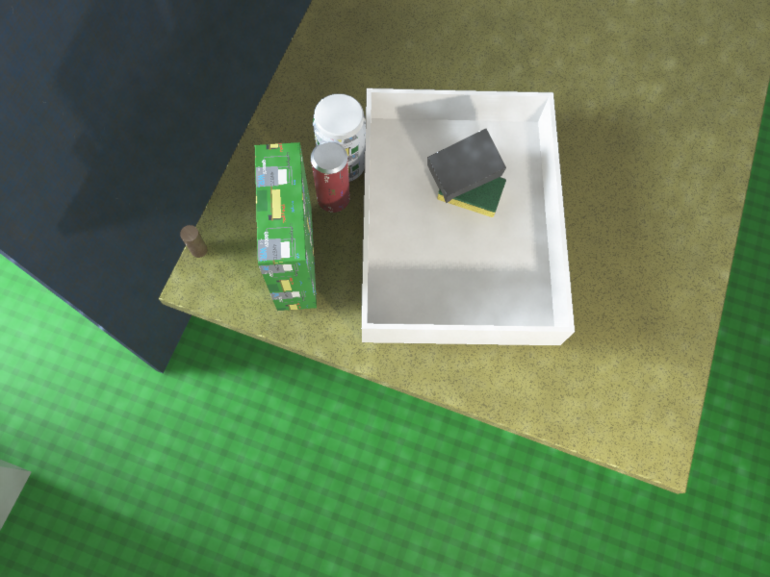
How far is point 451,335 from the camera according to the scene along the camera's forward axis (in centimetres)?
97.0

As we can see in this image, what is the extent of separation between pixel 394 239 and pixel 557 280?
260mm

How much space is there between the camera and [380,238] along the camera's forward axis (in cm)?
106.7

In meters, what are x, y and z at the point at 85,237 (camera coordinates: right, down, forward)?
(-0.575, -0.099, 1.289)

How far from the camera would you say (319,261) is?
3.462 ft

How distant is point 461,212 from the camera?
1.087 meters

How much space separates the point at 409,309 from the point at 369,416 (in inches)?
36.49

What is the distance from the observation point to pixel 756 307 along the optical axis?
2032 mm

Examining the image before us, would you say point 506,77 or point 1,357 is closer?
point 506,77

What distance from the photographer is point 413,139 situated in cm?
113.0

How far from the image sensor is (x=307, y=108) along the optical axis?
1.150 m

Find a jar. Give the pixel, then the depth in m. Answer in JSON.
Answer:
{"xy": [343, 129], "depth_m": 0.973}

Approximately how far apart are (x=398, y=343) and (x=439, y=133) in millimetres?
374

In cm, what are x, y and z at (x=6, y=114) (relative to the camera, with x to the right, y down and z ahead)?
(-55.1, -25.3, 97.9)

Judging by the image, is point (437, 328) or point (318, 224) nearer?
point (437, 328)

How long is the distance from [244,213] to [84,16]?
1.322 feet

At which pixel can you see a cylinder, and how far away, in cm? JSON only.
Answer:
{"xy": [193, 240], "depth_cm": 99.6}

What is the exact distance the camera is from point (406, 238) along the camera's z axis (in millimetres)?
1069

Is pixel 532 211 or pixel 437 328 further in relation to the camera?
pixel 532 211
